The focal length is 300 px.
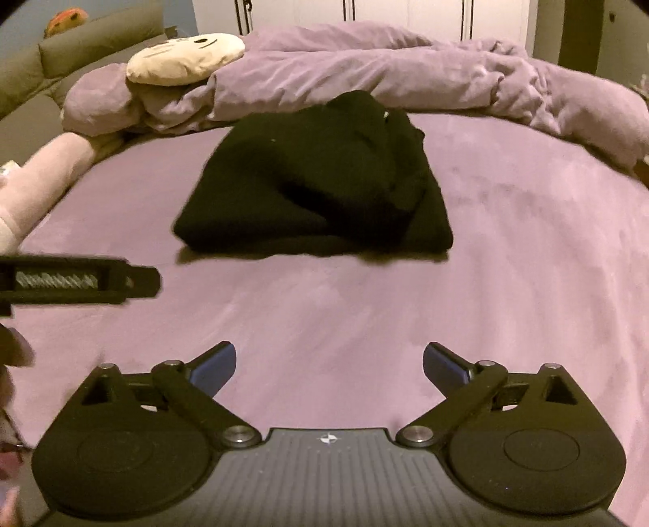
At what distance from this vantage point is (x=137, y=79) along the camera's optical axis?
488 mm

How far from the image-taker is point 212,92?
551 mm

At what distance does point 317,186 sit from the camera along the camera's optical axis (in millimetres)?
285

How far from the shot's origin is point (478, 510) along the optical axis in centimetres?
3.4

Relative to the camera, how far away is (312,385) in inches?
8.52

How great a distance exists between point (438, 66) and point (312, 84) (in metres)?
0.272

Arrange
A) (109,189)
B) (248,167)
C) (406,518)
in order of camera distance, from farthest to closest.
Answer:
(109,189), (248,167), (406,518)

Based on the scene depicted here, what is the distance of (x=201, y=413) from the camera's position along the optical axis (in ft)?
0.203

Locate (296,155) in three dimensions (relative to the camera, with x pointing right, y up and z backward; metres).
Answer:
(-0.036, 0.131, -0.316)

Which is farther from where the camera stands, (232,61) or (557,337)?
(232,61)

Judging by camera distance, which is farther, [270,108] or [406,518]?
[270,108]

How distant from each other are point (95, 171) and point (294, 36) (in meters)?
0.681

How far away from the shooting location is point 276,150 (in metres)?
0.320

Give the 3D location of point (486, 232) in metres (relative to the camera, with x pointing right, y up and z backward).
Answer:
(0.181, 0.048, -0.313)

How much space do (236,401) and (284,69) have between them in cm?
63.8

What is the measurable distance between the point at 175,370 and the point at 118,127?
805mm

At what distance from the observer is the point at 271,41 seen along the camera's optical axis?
28.01 inches

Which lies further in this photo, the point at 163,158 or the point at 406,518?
the point at 163,158

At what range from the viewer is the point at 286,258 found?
30.1cm

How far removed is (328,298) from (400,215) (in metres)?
0.099

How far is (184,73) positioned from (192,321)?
591 millimetres

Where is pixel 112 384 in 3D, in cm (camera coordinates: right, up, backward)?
(-6.1, -3.1, -6.5)

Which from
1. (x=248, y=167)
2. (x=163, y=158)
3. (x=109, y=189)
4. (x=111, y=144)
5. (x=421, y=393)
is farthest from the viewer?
(x=111, y=144)
